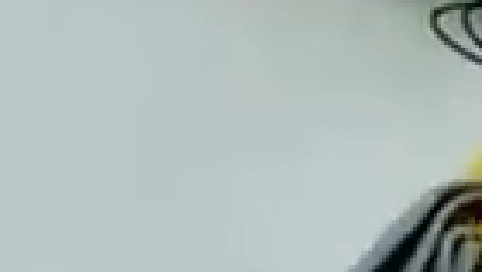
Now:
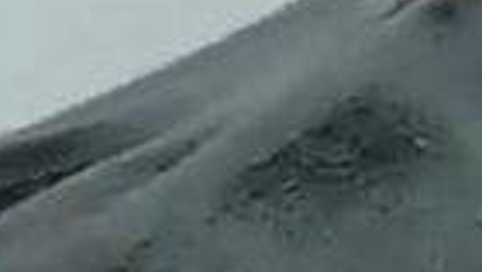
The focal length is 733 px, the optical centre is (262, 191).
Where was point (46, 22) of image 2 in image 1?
out of view
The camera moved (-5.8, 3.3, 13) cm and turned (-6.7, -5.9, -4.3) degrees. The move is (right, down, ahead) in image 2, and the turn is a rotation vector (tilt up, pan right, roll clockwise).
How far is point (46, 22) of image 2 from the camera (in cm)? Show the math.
Same point in image 1: out of view, so can't triangulate
Estimated depth ~ 23.9 cm
